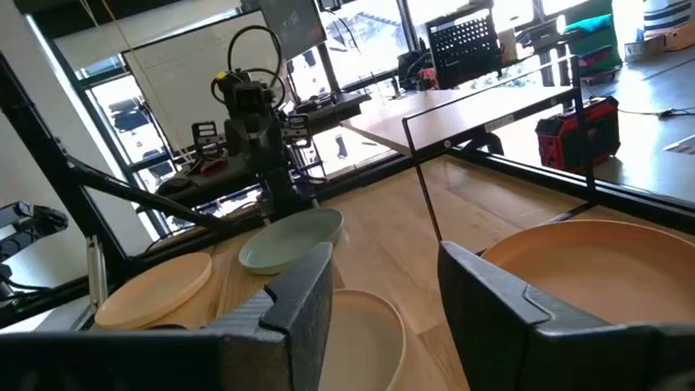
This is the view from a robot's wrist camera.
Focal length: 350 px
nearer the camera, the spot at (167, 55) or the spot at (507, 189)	The spot at (507, 189).
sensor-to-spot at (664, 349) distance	0.04 m.
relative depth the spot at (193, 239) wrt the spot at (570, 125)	-1.52 m.
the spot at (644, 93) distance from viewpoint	3.20 m.
